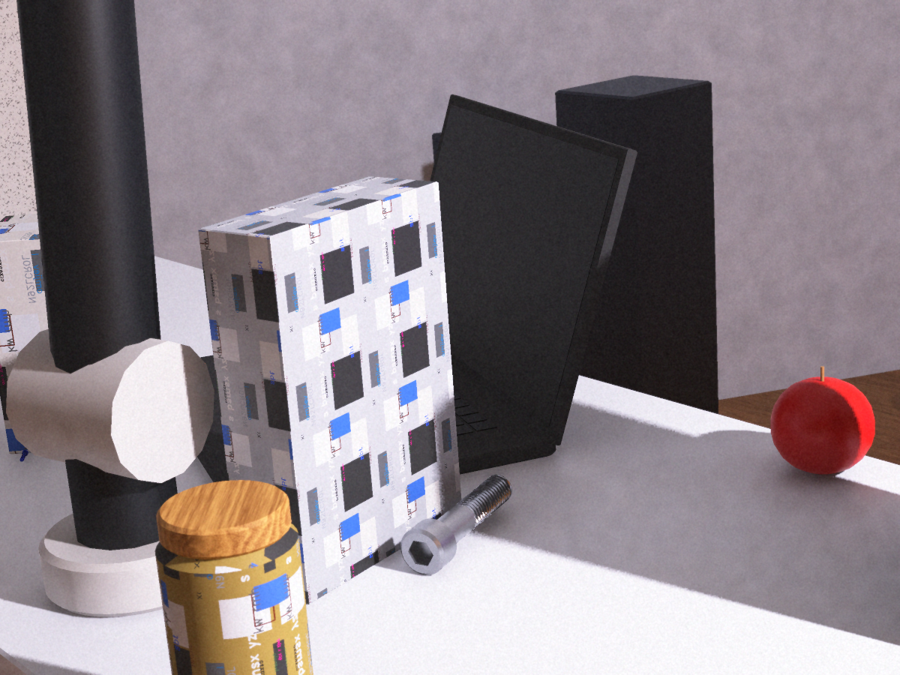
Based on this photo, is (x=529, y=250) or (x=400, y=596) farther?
(x=529, y=250)

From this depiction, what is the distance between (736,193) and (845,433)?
8.746 feet

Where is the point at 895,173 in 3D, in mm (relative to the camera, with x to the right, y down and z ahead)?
(1070, -393, 3745)

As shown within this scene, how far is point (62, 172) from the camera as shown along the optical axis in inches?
35.02

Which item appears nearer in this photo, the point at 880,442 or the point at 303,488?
the point at 303,488

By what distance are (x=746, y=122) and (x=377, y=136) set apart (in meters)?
0.875

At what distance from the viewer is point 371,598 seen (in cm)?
94.0

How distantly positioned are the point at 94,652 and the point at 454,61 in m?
2.603

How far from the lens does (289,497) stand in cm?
92.0

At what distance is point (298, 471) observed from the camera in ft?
2.998

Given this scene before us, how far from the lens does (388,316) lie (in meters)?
0.964

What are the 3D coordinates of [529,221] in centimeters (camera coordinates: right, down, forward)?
(6.2, -9.1, 122.7)

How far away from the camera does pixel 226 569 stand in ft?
2.357

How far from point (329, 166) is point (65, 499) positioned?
2283mm

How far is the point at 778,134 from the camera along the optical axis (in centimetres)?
363.2

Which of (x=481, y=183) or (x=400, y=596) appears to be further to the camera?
(x=481, y=183)

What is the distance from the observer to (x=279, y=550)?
73.3 centimetres
